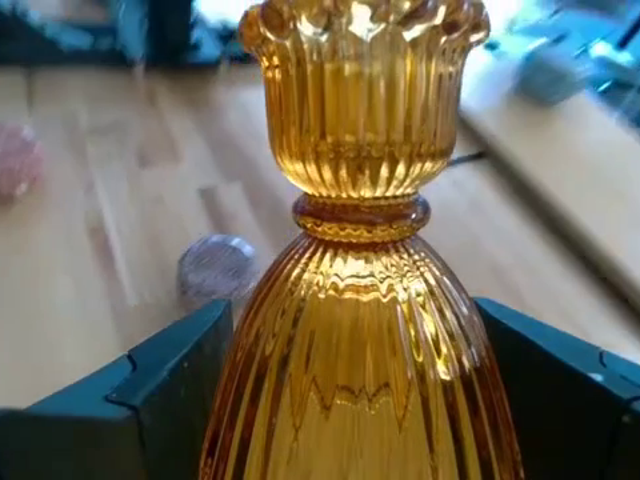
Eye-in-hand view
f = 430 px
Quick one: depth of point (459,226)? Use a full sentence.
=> The z-distance from the camera to point (459,226) is 50.6cm.
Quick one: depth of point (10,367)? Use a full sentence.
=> The z-distance from the camera to point (10,367) is 28.8cm.
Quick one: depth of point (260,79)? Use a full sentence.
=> The z-distance from the camera to point (260,79) is 58.7cm.
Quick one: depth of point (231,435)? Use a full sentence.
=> The z-distance from the camera to point (231,435) is 7.5cm.
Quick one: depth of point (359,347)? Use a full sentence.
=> The z-distance from the camera to point (359,347) is 7.3cm.
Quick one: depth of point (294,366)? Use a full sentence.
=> The z-distance from the camera to point (294,366) is 7.4cm.
